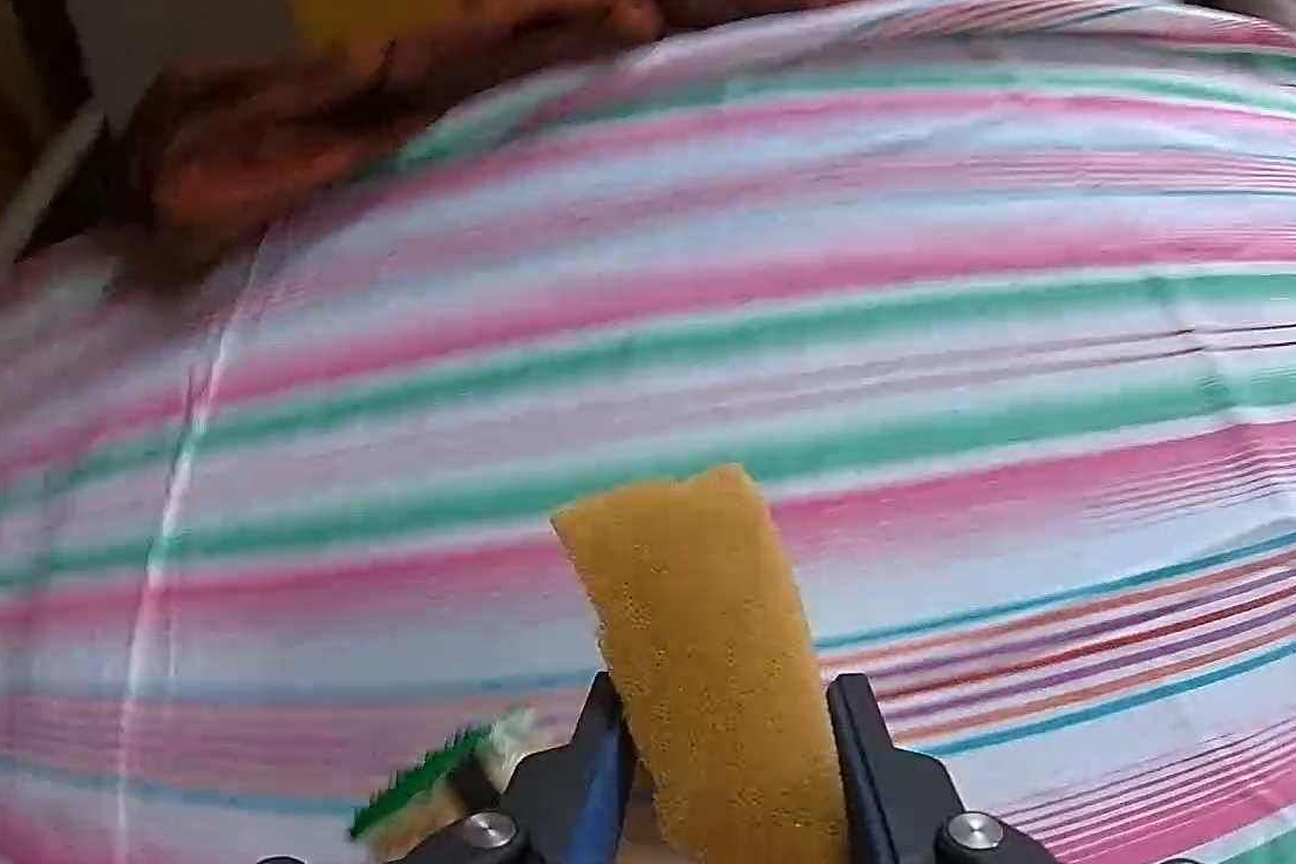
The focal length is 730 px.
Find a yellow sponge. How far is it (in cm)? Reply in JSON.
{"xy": [683, 569], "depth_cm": 10.9}
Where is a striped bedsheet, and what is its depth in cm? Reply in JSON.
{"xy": [1216, 489], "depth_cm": 17.4}
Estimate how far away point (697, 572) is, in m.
0.108
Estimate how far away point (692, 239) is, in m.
0.234
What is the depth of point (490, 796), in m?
0.136
